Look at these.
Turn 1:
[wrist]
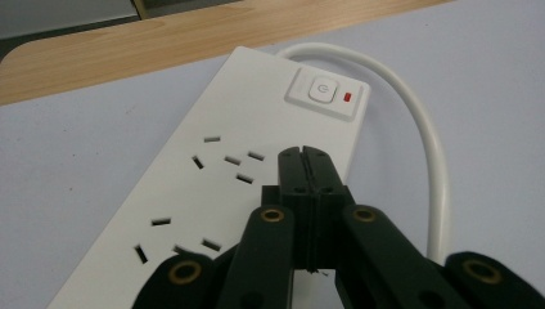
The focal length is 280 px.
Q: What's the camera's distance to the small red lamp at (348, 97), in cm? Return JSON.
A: {"estimate_cm": 15.1}
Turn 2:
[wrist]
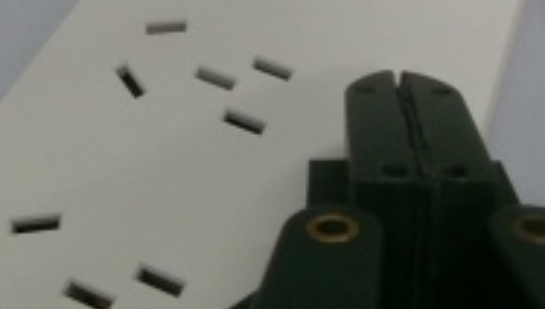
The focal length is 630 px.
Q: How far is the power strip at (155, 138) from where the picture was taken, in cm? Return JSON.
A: {"estimate_cm": 11.7}
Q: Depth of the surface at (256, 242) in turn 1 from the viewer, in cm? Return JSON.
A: {"estimate_cm": 6.2}
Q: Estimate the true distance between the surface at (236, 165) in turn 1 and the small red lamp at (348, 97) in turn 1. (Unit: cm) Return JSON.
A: {"estimate_cm": 7.1}
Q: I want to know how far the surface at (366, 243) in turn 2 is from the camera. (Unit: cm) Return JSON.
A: {"estimate_cm": 7.0}
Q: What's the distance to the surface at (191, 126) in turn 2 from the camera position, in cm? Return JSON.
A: {"estimate_cm": 11.8}
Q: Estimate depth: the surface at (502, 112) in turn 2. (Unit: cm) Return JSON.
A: {"estimate_cm": 14.8}
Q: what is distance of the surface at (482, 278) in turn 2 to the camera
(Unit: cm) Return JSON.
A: {"estimate_cm": 7.5}
